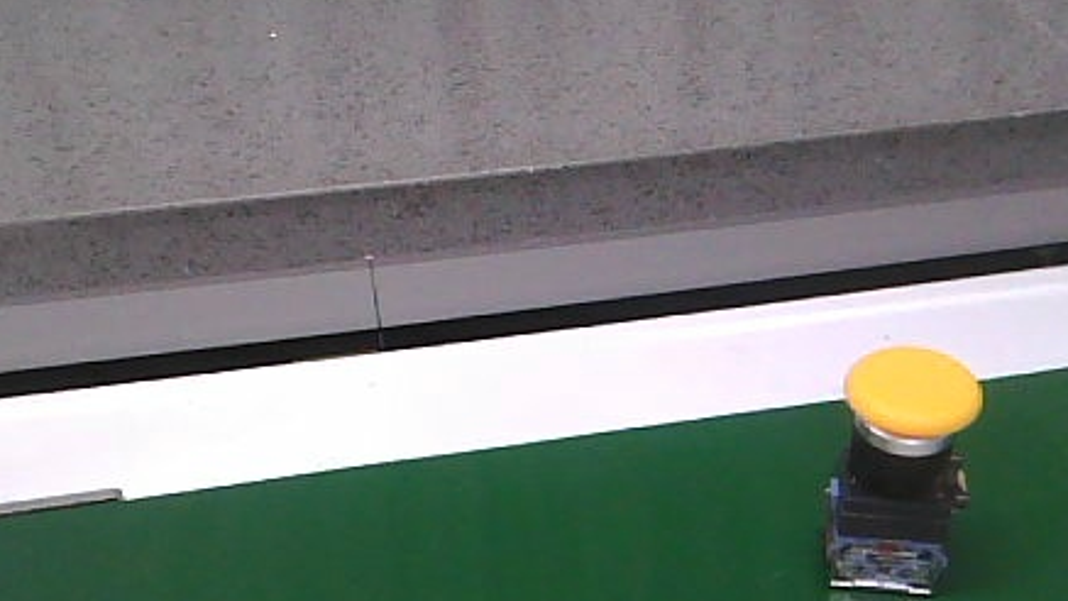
Operator: From this vantage point, how far off is the yellow button?
[A] 670 mm
[B] 1271 mm
[C] 353 mm
[D] 186 mm
Robot: [C]
Operator: Find the true width of the yellow button.
[A] 132 mm
[B] 71 mm
[C] 246 mm
[D] 38 mm
Robot: [D]
